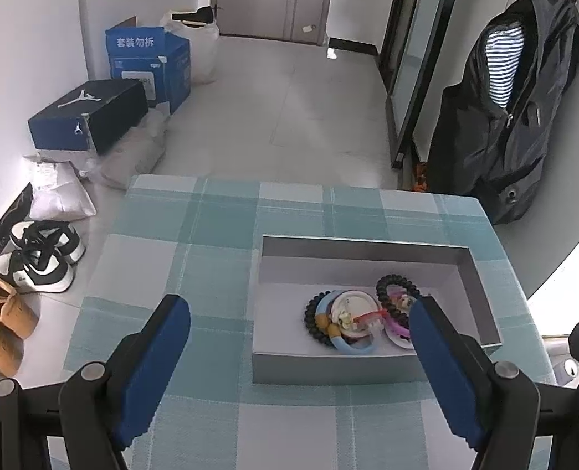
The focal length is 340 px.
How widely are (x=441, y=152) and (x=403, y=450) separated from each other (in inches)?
21.07

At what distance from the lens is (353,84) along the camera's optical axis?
5.633ft

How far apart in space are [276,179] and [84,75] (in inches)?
32.76

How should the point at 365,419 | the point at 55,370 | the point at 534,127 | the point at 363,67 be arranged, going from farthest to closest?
the point at 363,67 → the point at 55,370 → the point at 534,127 → the point at 365,419

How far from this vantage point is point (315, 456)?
0.21 metres

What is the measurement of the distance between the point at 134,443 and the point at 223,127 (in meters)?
1.23

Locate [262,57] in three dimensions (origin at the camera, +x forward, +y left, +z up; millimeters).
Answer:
(1865, 167, 1072)

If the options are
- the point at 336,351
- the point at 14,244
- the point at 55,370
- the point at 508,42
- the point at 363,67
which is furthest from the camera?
the point at 363,67

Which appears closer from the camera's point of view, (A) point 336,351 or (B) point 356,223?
(A) point 336,351

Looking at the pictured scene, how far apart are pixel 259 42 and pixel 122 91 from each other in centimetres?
148.8

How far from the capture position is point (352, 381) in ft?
0.78

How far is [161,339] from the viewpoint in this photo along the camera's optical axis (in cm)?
8.9

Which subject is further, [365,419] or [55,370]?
[55,370]

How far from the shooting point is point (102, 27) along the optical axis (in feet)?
3.36

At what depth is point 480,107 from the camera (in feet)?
1.37

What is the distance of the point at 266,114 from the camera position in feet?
4.51

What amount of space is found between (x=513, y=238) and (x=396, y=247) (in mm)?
451

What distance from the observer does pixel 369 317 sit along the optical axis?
0.25 m

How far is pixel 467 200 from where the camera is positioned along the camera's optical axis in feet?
1.35

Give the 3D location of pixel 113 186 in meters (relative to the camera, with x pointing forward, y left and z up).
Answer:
(0.932, 0.533, 0.139)

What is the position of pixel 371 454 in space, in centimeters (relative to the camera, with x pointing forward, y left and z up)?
(20.8, -5.9, -16.2)

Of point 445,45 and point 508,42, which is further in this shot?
point 445,45

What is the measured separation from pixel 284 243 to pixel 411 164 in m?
0.94
